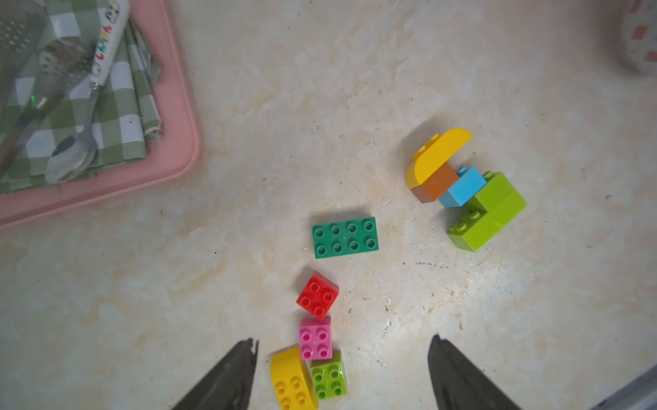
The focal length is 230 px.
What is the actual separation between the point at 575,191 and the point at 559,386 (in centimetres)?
19.2

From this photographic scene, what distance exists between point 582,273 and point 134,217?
0.470 m

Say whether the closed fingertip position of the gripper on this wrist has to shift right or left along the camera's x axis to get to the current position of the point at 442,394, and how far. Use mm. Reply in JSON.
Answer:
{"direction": "right", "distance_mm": 37}

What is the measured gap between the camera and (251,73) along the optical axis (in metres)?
0.236

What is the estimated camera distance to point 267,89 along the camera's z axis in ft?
0.775

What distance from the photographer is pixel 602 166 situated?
0.768ft

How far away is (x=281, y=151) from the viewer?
23.8 cm

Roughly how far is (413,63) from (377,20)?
0.055 m

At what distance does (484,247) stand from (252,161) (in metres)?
0.253

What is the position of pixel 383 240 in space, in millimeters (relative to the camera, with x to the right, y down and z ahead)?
(49, 22, 239)

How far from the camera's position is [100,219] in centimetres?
24.1

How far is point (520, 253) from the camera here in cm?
23.7

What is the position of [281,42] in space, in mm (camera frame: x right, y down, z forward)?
(-57, -168, 235)

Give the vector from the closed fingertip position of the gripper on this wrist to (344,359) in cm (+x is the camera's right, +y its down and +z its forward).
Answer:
(0.8, 9.1, 14.8)

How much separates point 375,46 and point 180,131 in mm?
216

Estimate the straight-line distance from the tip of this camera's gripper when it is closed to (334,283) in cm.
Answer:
14.6

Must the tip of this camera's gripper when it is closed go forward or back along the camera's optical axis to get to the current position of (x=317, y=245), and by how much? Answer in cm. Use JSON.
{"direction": "forward", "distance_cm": 12.7}

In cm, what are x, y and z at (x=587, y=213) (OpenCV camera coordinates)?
(25.7, -0.5, 23.5)

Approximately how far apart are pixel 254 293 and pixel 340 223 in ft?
0.380

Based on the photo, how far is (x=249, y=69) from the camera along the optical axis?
0.236 m

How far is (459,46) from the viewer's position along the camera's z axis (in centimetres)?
23.3

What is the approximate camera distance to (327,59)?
235 millimetres
